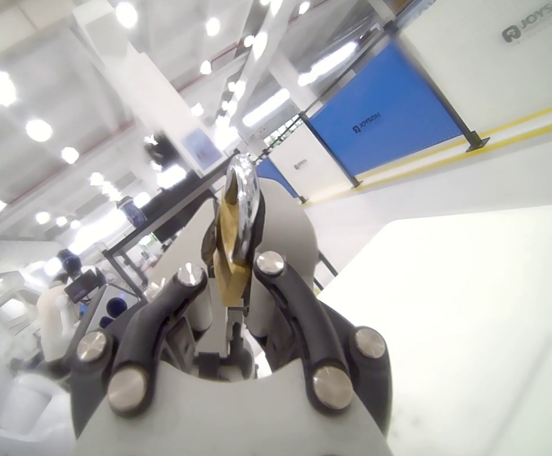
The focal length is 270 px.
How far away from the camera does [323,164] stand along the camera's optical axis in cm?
347.4

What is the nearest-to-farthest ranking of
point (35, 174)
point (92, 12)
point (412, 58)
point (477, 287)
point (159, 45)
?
point (477, 287) → point (412, 58) → point (92, 12) → point (159, 45) → point (35, 174)

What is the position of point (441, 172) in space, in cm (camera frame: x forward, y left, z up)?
(228.4, -131.7, 44.1)

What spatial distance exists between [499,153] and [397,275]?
6.245ft

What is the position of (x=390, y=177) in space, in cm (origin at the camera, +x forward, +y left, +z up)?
(294.6, -118.0, 52.2)

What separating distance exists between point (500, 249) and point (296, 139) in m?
3.17

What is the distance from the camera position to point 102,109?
443.6cm

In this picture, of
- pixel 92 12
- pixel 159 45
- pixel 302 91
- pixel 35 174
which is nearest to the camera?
pixel 92 12

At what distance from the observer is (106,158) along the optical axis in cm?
551.4

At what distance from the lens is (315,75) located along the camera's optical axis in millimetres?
6570

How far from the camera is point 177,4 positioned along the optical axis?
357.6cm

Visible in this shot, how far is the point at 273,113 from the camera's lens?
676.3 cm

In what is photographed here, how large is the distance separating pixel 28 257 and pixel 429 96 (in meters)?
7.87

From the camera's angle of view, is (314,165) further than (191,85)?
No

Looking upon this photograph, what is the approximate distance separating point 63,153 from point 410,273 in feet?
20.32

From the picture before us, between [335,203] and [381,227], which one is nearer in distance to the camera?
[381,227]

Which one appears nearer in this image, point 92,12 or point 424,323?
point 424,323

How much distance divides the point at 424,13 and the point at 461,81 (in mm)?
547

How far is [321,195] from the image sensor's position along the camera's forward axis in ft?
12.99

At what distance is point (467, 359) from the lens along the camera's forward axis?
35.1 centimetres

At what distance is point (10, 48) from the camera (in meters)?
2.17

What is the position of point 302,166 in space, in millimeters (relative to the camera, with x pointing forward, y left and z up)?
(3747, -345, 837)

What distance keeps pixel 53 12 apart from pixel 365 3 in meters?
6.62
